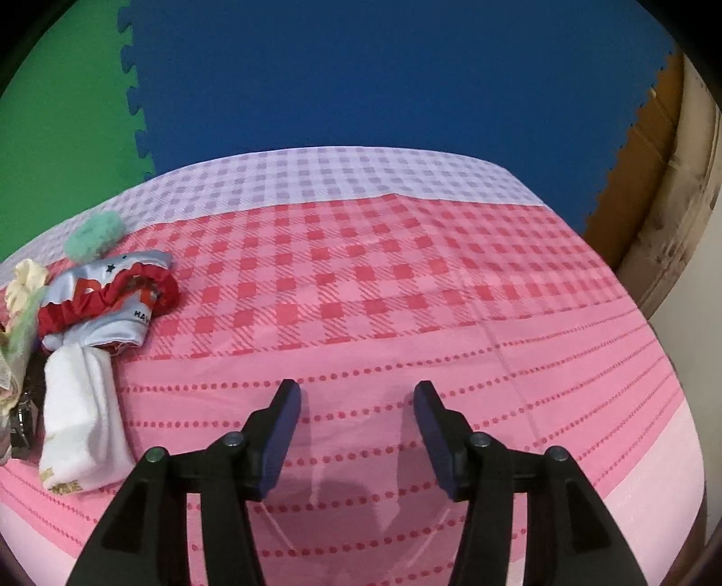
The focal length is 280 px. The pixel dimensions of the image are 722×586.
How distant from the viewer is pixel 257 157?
0.304 meters

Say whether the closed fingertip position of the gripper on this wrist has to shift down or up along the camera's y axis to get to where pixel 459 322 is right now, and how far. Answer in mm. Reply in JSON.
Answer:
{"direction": "up", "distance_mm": 30}

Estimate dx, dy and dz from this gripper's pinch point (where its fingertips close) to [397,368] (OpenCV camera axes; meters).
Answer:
(0.019, -0.007, 0.008)

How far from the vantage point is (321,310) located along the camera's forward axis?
158mm

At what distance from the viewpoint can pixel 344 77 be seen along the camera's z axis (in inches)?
10.42

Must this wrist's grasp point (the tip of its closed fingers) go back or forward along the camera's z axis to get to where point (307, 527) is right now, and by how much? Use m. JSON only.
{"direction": "back", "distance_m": 0.043}

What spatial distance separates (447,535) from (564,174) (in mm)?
651

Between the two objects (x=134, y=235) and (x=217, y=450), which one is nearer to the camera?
(x=217, y=450)

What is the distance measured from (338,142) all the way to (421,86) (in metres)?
0.148

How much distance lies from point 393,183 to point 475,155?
219mm

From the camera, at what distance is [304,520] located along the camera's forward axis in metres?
0.088

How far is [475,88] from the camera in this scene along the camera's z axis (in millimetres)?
286

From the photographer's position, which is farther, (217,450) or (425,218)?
(425,218)

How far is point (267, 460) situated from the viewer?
7.2 centimetres

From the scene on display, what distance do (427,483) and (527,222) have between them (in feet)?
0.929

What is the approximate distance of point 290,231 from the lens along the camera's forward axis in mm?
210

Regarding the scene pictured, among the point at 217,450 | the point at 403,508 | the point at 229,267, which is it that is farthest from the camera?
the point at 229,267

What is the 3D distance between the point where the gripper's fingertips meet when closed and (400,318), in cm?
4.9

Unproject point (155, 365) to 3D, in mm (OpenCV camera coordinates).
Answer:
(-114, 31, 125)

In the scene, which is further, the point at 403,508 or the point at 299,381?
the point at 299,381

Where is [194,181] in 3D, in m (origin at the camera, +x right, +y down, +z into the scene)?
(-0.200, -0.159, 0.272)

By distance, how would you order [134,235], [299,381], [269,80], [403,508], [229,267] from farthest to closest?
[269,80] → [134,235] → [229,267] → [299,381] → [403,508]

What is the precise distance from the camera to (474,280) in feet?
0.594

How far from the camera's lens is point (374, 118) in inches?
12.48

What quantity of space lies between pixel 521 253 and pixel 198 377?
0.263 m

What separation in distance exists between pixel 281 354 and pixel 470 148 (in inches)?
16.89

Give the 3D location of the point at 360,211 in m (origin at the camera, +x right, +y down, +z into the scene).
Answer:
(0.003, -0.088, 0.236)
